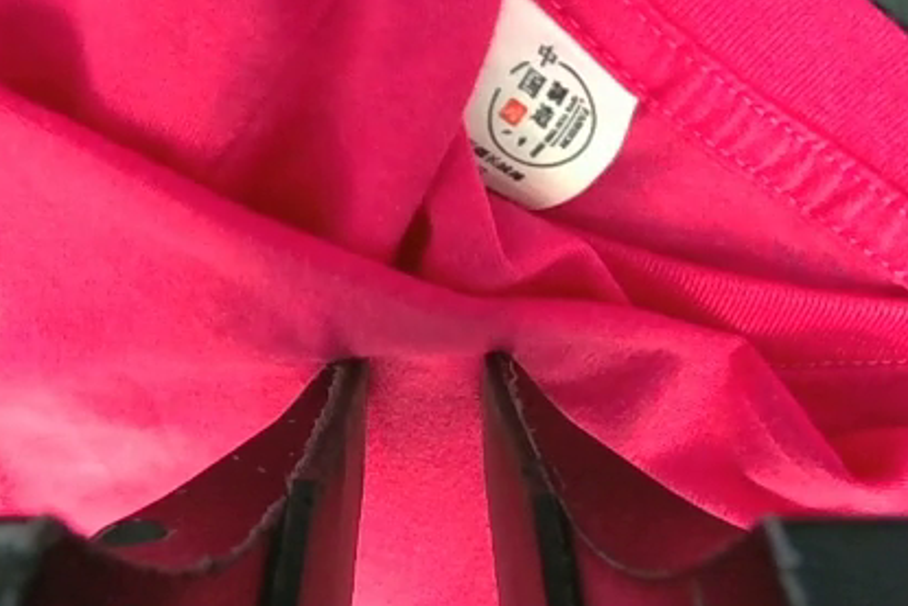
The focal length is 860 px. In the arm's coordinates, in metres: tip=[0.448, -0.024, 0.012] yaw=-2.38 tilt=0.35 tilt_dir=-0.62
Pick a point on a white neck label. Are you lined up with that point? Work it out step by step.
White neck label: pixel (543, 130)
Where the gripper would land: (420, 374)
Error right in the picture ≈ 0.019 m
Error up in the picture ≈ 0.047 m
Picture right, in the arm's axes = (cos(yaw), sin(yaw)) = (cos(-2.38), sin(-2.38)) = (-0.724, -0.690)
Picture up, in the arm's axes = (-sin(yaw), cos(yaw)) = (0.690, -0.724)
Move = error right * picture right + error up * picture up = 0.019 * (-0.724, -0.690) + 0.047 * (0.690, -0.724) = (0.019, -0.047) m
Target = tip + move = (0.448, -0.024) + (0.019, -0.047) = (0.467, -0.071) m
Distance to move = sqrt(0.019^2 + (-0.047)^2) = 0.051 m
Lined up (within 0.02 m)? 0.051 >= 0.02, so no
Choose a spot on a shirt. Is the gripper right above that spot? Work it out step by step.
Shirt: pixel (117, 12)
Where the gripper would land: (420, 374)
Error right in the picture ≈ -0.039 m
Error up in the picture ≈ 0.063 m
Picture right, in the arm's axes = (cos(yaw), sin(yaw)) = (cos(-2.38), sin(-2.38)) = (-0.724, -0.690)
Picture up, in the arm's axes = (-sin(yaw), cos(yaw)) = (0.690, -0.724)
Move = error right * picture right + error up * picture up = -0.039 * (-0.724, -0.690) + 0.063 * (0.690, -0.724) = (0.072, -0.019) m
Target = tip + move = (0.448, -0.024) + (0.072, -0.019) = (0.520, -0.043) m
Distance to move = sqrt(0.072^2 + (-0.019)^2) = 0.074 m
Lined up (within 0.02 m)? 0.074 >= 0.02, so no
